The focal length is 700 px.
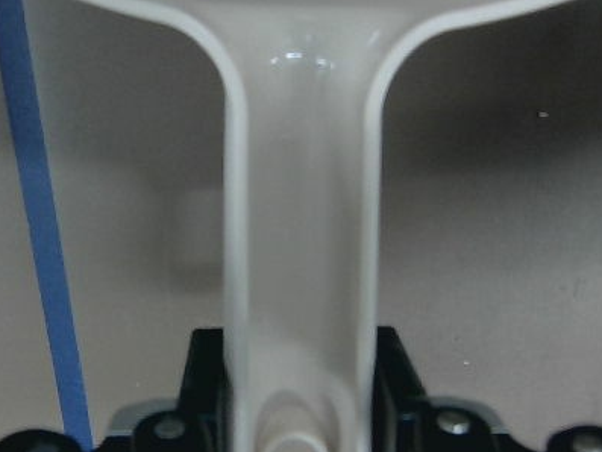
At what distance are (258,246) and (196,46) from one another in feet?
0.27

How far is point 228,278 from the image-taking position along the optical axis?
151 mm

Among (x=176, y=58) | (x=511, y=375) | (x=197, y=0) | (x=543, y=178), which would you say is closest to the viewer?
(x=197, y=0)

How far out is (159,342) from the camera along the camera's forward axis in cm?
23.6

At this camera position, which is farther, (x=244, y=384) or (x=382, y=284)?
(x=382, y=284)

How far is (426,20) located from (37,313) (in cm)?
16.0

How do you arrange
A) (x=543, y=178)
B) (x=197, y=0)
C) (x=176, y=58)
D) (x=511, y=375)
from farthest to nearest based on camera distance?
(x=511, y=375) > (x=543, y=178) > (x=176, y=58) > (x=197, y=0)

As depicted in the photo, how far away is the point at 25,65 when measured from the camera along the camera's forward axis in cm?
20.2

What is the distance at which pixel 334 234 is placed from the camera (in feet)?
0.50

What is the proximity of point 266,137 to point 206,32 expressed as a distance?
2.5 cm

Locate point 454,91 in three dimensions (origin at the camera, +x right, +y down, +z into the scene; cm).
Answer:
(4.6, -4.1, 21.5)

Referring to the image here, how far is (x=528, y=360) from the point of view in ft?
0.82

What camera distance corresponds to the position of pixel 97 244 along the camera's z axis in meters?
0.22

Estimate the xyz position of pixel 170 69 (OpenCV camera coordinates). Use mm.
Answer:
(-39, -47, 206)

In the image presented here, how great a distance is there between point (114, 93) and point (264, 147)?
8.1 cm

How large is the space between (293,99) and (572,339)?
0.15m

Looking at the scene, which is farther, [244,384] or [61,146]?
[61,146]

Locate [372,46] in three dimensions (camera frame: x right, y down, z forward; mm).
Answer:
(15, -37, 145)

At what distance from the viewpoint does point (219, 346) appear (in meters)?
0.14

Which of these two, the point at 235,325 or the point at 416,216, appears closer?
the point at 235,325

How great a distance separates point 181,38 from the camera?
203 mm

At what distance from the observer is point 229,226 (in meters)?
0.15

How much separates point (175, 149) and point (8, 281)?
72mm
